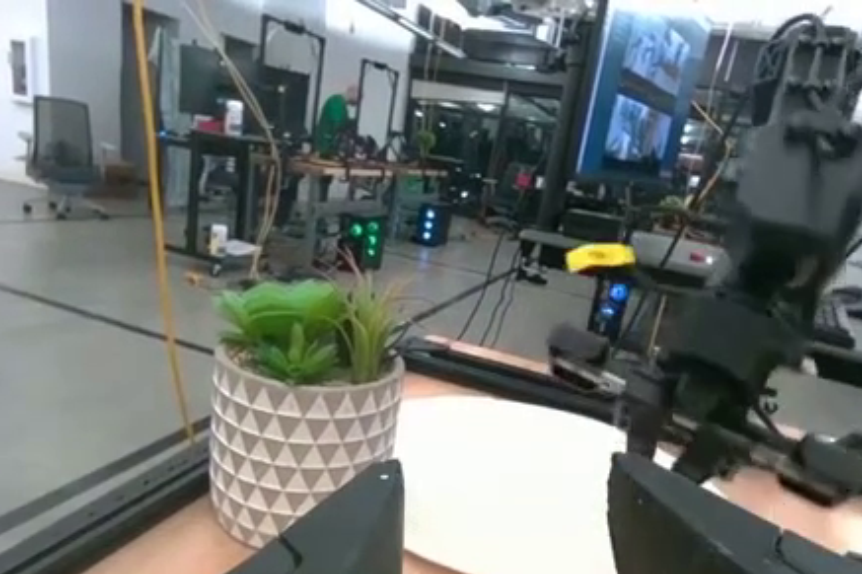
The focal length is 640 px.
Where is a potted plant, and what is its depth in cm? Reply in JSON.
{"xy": [306, 375], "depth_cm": 40.3}
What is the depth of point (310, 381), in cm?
40.8
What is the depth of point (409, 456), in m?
0.595
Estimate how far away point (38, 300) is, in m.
3.370
